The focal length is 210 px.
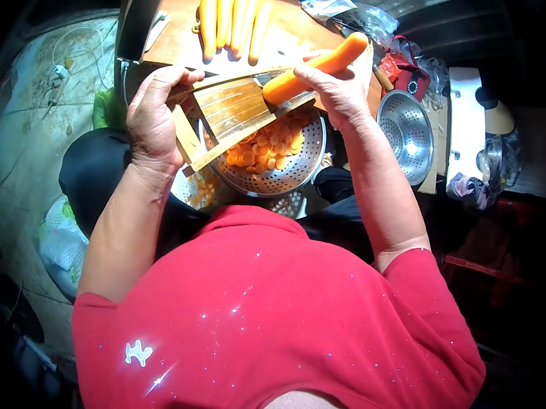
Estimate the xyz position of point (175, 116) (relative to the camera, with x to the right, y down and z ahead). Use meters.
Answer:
(-0.111, -0.096, 0.201)

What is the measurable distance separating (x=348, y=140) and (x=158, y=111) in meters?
0.238

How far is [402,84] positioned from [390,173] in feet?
2.156

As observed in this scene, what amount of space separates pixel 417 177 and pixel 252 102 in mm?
726

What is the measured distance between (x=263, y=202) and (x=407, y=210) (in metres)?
0.581

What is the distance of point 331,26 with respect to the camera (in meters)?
0.467

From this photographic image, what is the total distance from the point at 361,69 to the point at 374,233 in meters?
0.481

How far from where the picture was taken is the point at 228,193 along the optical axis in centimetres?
71.7

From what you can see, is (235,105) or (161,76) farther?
(235,105)

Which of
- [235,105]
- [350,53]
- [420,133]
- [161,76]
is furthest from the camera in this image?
[420,133]

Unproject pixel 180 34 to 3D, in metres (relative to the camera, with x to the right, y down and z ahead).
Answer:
(-0.231, -0.395, 0.337)

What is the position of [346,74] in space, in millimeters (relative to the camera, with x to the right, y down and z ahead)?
(92, -170, 224)

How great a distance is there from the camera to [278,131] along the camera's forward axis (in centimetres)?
53.2

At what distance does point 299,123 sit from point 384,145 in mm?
387

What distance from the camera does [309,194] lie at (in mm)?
841

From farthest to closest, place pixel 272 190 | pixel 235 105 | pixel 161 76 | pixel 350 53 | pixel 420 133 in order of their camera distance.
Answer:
pixel 420 133 → pixel 272 190 → pixel 235 105 → pixel 350 53 → pixel 161 76

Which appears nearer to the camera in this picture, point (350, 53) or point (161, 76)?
point (161, 76)

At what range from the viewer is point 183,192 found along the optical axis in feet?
2.097

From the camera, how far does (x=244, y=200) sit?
745 mm

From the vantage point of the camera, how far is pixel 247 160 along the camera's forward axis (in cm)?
54.8

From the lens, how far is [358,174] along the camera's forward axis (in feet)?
0.916

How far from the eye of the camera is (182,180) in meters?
0.623
